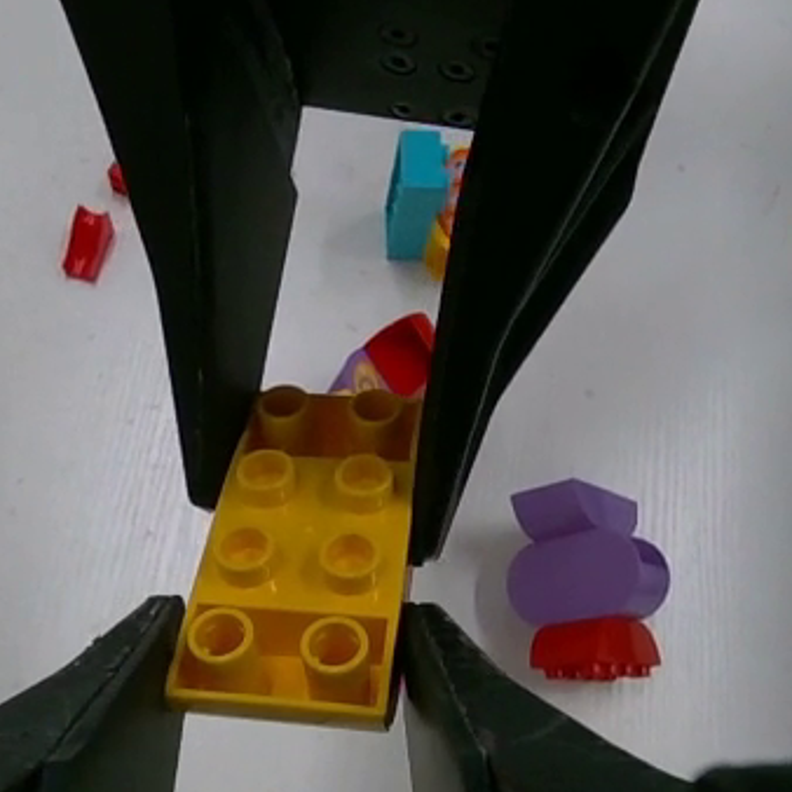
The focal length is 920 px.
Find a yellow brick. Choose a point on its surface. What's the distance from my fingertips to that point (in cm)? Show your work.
Where the fingertips would meet: at (289, 619), depth ≈ 14.9 cm
Yellow brick: at (296, 554), depth ≈ 14.3 cm
Forward = object depth - fingertip depth = 14.3 - 14.9 = -0.6 cm
Right of the fingertips ≈ 0.1 cm
Down from the fingertips ≈ -1.1 cm
Total distance = √(forward² + right² + down²) = √((-0.6)² + 0.1² + (-1.1)²) = 1.3 cm
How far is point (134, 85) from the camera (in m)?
0.120
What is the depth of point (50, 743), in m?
0.088
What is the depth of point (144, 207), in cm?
13.1
